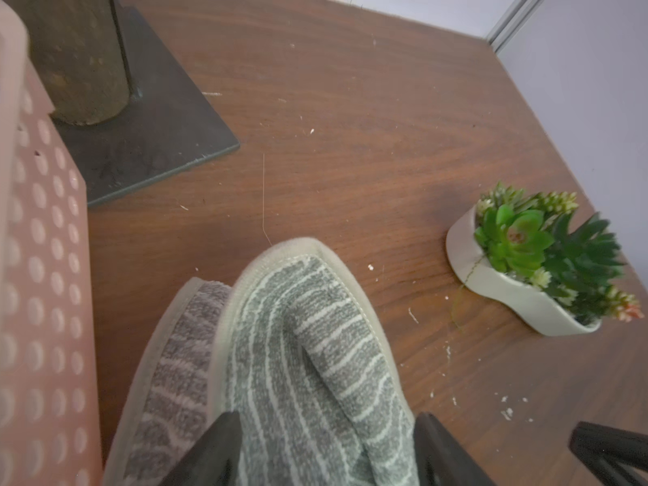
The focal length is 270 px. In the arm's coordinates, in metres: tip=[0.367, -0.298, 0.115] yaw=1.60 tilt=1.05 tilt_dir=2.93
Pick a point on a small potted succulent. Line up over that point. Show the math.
Small potted succulent: at (574, 258)
Spot straight below the gripper: (266, 415)
Gap right in the image ≈ 0.247 m
Gap up in the image ≈ 0.114 m
Image right, in the arm's axes = (cos(yaw), sin(yaw)) = (cos(1.60), sin(1.60)) = (-0.029, 1.000)
Image up, in the arm's axes = (-sin(yaw), cos(yaw)) = (-1.000, -0.029)
Move = gap right × image right + gap up × image up = 0.247 × (-0.029, 1.000) + 0.114 × (-1.000, -0.029) = (-0.121, 0.244) m
New position = tip + move = (0.367, -0.298) + (-0.121, 0.244) = (0.246, -0.054) m
Length of the move = √((-0.121)² + 0.244²) = 0.272 m
Already lined up (within 0.02 m)? 0.272 ≥ 0.02, so no
